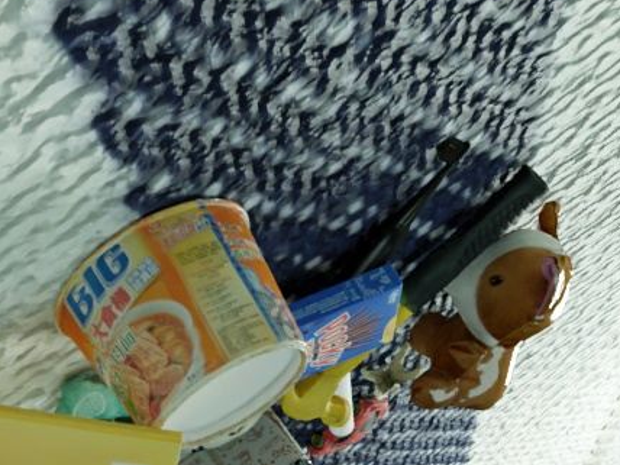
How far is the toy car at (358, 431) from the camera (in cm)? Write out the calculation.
Endpoints: (311, 456), (387, 400)
Actual span ~ 10.3 cm
Span in pixels = sqrt((387 - 311)**2 + (456 - 400)**2) = 94 px
Focal length ~ 1330 px
Distance = focal length * actual span / span in pixels = 1330 * 10.3 / 94 = 145.7 cm
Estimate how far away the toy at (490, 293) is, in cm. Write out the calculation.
Endpoints: (558, 202), (421, 408)
Actual span ~ 22.7 cm
Span in pixels = sqrt((558 - 421)**2 + (408 - 202)**2) = 247 px
Distance = focal length * actual span / span in pixels = 1330 * 22.7 / 247 = 122.2 cm
